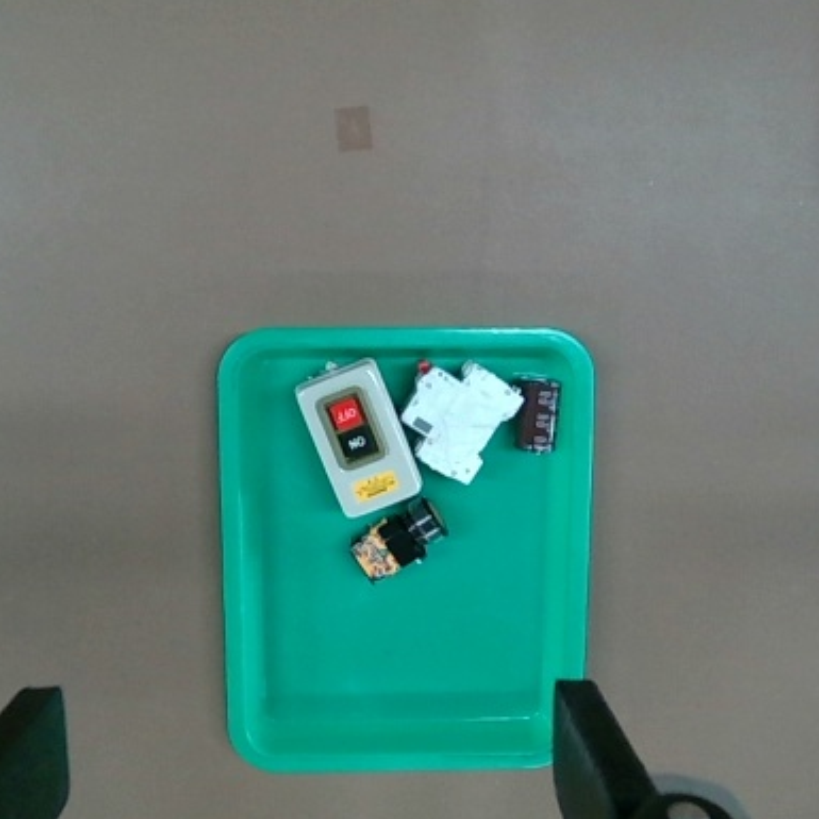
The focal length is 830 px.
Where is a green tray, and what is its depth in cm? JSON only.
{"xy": [428, 666], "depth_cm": 63.2}
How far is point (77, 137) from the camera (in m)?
0.57
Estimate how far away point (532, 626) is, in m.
0.63
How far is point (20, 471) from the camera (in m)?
0.61
